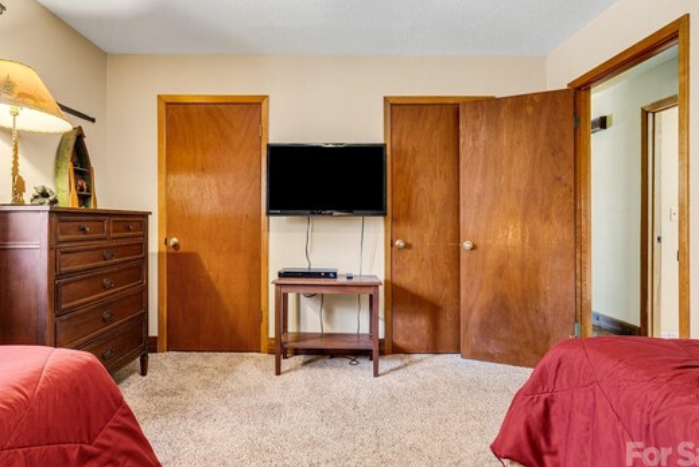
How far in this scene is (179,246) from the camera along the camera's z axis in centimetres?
305

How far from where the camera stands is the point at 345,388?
7.93ft

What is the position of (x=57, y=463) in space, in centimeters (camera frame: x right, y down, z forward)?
(-59, 46, 74)

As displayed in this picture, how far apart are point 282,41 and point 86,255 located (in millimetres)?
1979

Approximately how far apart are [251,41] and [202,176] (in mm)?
1096

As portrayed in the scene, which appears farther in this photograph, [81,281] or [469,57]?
[469,57]

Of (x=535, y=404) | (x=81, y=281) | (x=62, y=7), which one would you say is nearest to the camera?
(x=535, y=404)

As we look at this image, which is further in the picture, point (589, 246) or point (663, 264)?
point (663, 264)

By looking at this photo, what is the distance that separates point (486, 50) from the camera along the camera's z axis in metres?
3.03

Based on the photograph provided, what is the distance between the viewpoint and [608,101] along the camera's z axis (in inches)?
152

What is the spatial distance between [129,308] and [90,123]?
1.50m

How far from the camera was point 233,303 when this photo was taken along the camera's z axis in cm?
307

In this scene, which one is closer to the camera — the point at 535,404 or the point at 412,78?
the point at 535,404

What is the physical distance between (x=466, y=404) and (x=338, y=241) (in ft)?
4.81

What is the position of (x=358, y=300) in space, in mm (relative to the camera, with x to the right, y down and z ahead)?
(69, 541, 3080)

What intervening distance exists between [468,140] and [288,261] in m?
1.69

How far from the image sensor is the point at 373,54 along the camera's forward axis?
3.04 metres

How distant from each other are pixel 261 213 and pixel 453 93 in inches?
71.1

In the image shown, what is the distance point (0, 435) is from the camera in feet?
2.11

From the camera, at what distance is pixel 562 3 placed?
242 centimetres

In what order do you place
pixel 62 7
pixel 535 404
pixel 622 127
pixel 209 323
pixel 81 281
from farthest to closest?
pixel 622 127 > pixel 209 323 > pixel 62 7 > pixel 81 281 > pixel 535 404

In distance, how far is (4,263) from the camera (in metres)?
1.66

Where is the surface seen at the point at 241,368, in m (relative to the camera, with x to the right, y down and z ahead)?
(-0.78, 0.98, 2.74)
